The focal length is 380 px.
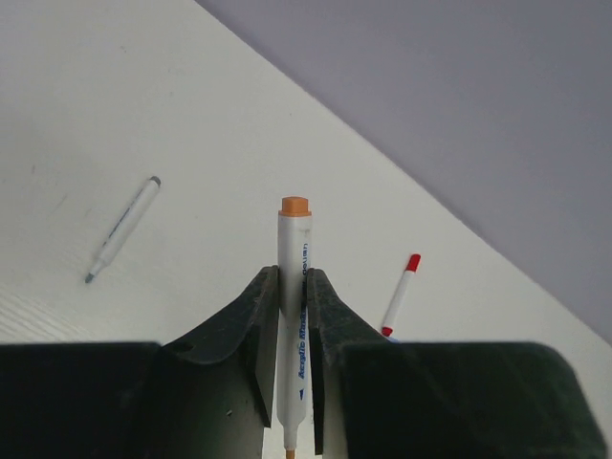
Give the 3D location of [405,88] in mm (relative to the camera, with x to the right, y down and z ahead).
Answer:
(114, -172, 439)

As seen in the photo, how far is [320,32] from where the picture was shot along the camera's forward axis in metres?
0.43

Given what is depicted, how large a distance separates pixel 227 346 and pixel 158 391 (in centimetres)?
3.5

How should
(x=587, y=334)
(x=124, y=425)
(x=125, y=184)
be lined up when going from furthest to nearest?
1. (x=587, y=334)
2. (x=125, y=184)
3. (x=124, y=425)

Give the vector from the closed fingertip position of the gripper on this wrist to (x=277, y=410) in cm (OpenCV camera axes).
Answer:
(-0.8, 6.1, 1.5)

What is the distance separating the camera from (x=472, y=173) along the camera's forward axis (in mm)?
496

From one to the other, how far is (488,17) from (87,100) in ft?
1.27

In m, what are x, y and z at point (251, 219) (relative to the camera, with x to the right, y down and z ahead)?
(-0.060, -0.016, 0.393)

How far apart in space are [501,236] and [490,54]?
0.946 feet

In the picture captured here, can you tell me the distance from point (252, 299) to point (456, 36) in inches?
15.01

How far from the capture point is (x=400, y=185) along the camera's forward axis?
1.721 feet

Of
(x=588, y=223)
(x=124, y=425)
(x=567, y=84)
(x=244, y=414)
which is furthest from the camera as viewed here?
(x=588, y=223)

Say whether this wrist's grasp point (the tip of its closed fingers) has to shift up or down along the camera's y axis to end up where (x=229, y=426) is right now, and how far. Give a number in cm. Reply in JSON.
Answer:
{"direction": "down", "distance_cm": 1.7}

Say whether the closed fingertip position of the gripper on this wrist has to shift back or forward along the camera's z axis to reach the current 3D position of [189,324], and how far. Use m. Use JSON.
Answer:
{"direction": "forward", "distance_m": 0.179}

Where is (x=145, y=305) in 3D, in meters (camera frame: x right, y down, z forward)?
(-0.138, 0.060, 0.316)

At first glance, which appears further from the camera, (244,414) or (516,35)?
(516,35)

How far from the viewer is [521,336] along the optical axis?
544 millimetres

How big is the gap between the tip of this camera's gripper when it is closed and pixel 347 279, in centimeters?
28.3

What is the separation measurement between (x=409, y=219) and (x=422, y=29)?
23.1 cm

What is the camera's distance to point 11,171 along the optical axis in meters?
0.30

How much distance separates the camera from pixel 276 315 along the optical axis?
0.13m

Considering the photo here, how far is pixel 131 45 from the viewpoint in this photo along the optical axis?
39.1 cm

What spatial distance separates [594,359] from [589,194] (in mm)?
332

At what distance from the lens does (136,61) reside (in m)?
0.39

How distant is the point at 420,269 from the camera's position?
489 mm

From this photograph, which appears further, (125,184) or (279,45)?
(279,45)

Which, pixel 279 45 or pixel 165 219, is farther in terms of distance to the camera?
pixel 279 45
